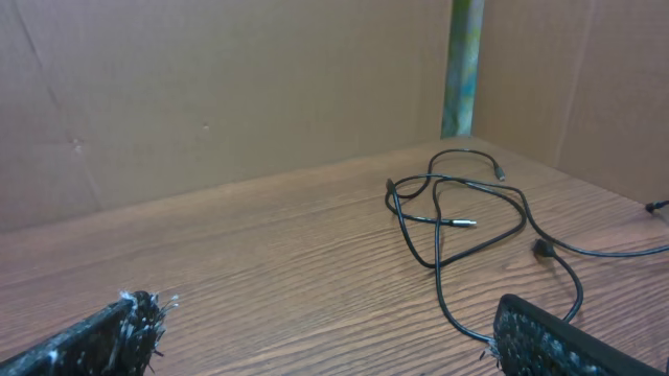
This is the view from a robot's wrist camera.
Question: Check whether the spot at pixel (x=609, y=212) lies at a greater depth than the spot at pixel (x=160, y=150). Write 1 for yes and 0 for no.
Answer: 0

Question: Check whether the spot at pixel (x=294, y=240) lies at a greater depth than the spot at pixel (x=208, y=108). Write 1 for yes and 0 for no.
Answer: 0

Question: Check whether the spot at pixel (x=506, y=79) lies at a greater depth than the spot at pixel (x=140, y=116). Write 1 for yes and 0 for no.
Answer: 1

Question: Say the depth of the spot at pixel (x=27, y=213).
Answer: 533 mm.

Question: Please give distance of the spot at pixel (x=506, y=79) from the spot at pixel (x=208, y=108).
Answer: 546 mm.

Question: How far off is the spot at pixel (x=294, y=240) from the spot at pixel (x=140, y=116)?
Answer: 323 mm.

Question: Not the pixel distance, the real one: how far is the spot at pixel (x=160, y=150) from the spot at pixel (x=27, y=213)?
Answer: 224 mm.

